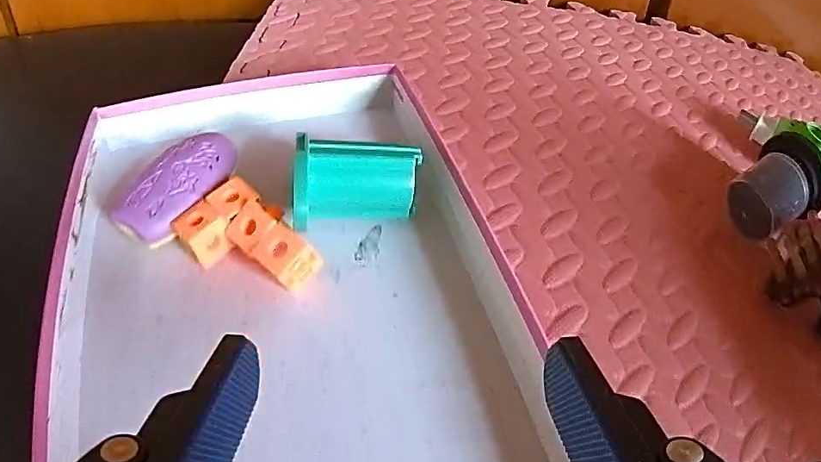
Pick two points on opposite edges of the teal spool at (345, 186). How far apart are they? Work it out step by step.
Actual span ≈ 5.6 cm
Opposite edges: (293, 181), (414, 194)
Apparent span = √((414 − 293)² + (194 − 181)²) = 122 px
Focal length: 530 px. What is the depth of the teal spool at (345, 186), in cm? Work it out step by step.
Distance from the camera = focal length × actual span / apparent span = 530 × 5.6 / 122 = 24.3 cm
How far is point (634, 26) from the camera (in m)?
0.445
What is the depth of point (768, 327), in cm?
22.5
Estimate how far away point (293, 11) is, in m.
0.420
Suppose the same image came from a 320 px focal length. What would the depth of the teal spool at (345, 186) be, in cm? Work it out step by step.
Distance from the camera = focal length × actual span / apparent span = 320 × 5.6 / 122 = 14.7 cm
